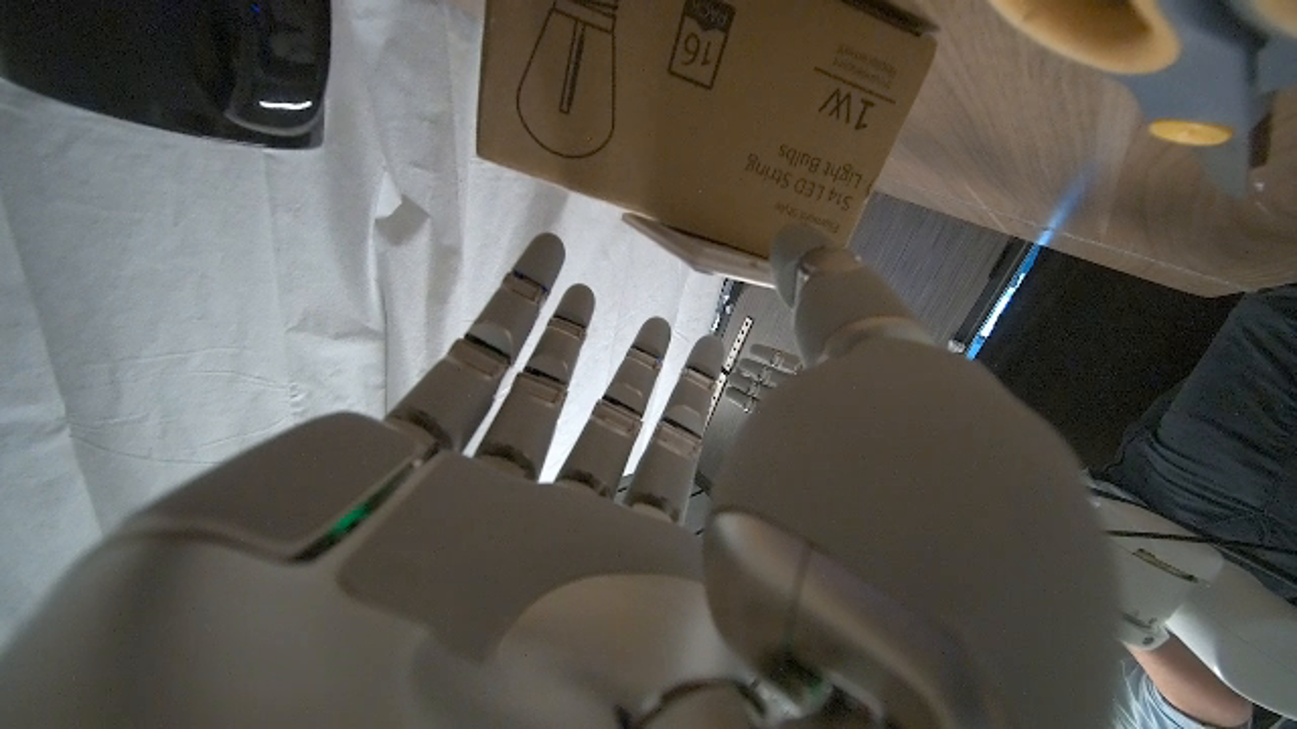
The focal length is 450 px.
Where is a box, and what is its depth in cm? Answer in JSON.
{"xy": [710, 112], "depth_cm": 16.2}
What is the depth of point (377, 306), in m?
0.632
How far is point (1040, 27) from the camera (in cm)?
10.9
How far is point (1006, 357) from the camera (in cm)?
162.9
